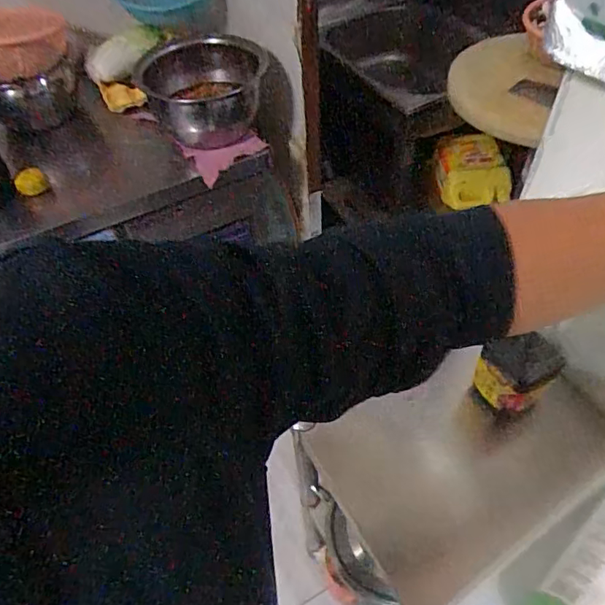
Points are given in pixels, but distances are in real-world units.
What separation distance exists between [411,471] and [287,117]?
0.74 m

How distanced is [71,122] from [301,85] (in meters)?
0.47

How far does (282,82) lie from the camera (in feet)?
3.32

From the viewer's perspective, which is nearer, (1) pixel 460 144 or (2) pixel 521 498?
(2) pixel 521 498

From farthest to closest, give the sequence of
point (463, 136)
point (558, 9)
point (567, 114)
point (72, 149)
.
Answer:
point (463, 136) > point (72, 149) > point (567, 114) > point (558, 9)

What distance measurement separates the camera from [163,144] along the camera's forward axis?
1051 mm

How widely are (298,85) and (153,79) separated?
290 millimetres

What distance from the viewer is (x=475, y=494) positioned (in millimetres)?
960

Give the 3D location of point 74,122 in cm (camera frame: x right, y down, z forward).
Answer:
(-45.2, -35.5, 102.8)

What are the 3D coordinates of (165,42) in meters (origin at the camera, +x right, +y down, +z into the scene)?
(-0.269, -0.510, 1.020)

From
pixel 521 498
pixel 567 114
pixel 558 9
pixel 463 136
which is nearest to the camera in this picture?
pixel 558 9

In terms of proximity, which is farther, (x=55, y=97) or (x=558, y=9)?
(x=55, y=97)

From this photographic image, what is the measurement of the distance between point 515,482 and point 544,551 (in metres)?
0.34

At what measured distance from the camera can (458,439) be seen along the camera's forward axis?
0.95 m

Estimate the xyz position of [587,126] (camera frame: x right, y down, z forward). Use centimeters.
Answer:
(31.9, -19.7, 58.3)

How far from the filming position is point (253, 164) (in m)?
1.04

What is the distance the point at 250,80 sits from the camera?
39.84 inches

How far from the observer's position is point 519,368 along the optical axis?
0.67 metres

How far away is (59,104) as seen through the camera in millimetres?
1008

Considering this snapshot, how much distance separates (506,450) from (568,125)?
0.56m

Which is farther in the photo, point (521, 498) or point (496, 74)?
point (496, 74)

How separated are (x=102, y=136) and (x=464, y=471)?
0.96 meters

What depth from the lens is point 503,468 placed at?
3.025ft
